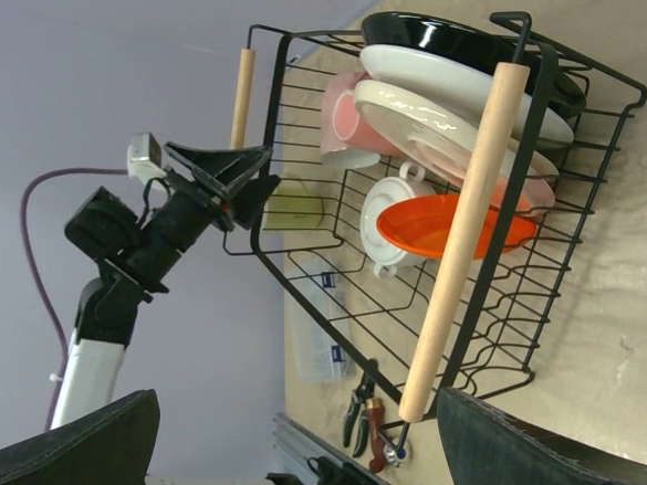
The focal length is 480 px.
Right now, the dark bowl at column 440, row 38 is 300mm from the gripper tips.
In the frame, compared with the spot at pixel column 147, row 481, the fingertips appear higher.
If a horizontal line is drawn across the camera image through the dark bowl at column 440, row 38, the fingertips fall below it.
